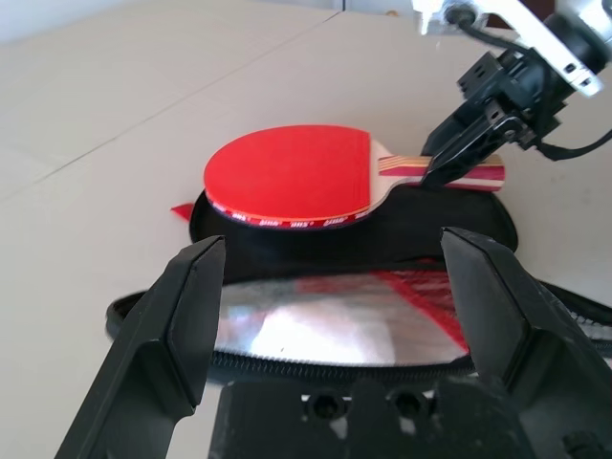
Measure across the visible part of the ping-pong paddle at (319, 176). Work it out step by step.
Physical span ≈ 18.4 cm
Endpoints: (204, 176), (422, 176)
Span in the image = 422 - 204 = 218 px
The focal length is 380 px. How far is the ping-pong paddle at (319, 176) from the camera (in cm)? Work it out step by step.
Depth = focal length * physical span / span in the image = 380 * 18.4 / 218 = 32.1 cm
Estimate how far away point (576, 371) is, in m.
0.066
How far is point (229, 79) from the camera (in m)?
0.554
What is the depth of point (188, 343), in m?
0.088
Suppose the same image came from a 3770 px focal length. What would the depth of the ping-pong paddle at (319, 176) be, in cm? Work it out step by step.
Depth = focal length * physical span / span in the image = 3770 * 18.4 / 218 = 318.2 cm
